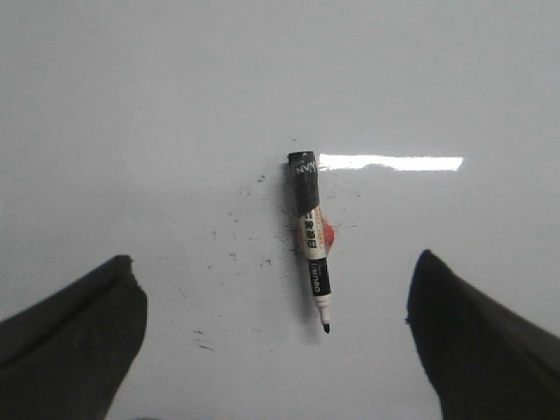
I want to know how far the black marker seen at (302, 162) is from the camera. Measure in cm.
Approx. 31.7 cm
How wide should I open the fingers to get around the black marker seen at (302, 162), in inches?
Approx. 0.7 in
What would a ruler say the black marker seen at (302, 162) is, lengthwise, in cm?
Approx. 13.7 cm
